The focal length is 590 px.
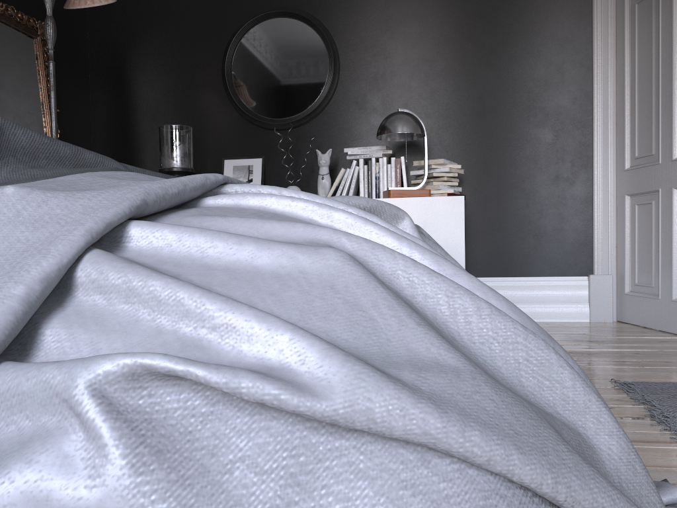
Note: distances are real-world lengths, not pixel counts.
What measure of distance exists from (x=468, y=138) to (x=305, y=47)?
1.41 m

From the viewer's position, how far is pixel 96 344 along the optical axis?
0.53 meters

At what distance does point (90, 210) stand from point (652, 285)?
154 inches

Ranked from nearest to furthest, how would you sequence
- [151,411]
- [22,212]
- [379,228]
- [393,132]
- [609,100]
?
[151,411] < [22,212] < [379,228] < [393,132] < [609,100]

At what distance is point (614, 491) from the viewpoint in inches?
22.6

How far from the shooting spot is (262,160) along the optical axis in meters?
4.53

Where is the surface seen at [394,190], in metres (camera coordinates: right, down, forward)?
(0.36, -0.49, 3.77)

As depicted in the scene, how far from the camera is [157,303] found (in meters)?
0.54

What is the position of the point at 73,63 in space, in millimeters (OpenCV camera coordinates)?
(-2054, -1566, 4548)

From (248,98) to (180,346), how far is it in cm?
428

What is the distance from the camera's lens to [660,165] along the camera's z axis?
3685 mm

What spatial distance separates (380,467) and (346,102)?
4.20 metres

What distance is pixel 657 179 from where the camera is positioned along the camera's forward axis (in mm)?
3716

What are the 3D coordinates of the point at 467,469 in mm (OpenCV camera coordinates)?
(112, 176, 506)

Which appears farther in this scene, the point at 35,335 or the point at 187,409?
the point at 35,335

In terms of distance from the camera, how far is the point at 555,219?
13.9 feet

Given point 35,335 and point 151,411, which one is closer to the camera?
point 151,411

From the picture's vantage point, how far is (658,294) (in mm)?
3722

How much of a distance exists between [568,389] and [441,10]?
163 inches

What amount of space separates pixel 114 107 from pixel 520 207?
3286mm

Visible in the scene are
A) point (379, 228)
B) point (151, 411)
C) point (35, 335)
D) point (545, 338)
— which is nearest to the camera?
point (151, 411)

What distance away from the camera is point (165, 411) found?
1.50ft

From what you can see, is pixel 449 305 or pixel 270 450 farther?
pixel 449 305
